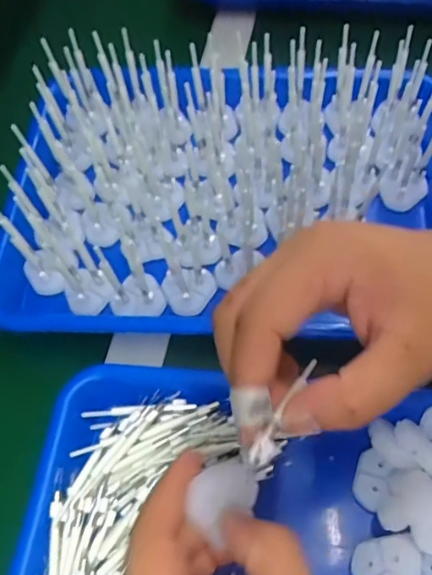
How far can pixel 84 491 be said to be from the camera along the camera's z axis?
300 millimetres

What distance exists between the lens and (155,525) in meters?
0.20

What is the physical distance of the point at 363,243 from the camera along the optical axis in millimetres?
218

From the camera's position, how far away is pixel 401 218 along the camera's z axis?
413 millimetres

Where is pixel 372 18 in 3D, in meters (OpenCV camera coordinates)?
(0.152, -0.256, 0.541)

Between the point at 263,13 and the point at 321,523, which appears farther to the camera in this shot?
the point at 263,13

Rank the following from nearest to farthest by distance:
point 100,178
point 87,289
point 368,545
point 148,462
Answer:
point 368,545 < point 148,462 < point 87,289 < point 100,178

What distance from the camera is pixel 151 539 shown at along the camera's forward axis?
0.20 metres

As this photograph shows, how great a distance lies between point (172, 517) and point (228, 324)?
0.08m

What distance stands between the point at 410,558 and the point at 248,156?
309mm

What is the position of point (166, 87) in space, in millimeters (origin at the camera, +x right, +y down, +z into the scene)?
(-37, -149, 430)

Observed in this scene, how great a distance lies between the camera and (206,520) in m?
0.22

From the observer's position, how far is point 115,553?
289 millimetres

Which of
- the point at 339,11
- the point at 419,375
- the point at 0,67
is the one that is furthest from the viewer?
the point at 0,67

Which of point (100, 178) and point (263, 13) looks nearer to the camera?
point (100, 178)

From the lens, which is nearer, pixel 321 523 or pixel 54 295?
pixel 321 523

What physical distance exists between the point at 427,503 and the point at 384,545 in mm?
33

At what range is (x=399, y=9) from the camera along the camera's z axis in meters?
0.52

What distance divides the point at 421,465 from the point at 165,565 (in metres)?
0.17

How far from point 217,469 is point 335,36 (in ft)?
1.61

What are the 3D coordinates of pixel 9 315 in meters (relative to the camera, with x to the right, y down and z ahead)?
(-0.136, 0.020, 0.364)

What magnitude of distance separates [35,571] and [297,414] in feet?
0.60

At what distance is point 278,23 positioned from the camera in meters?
0.57
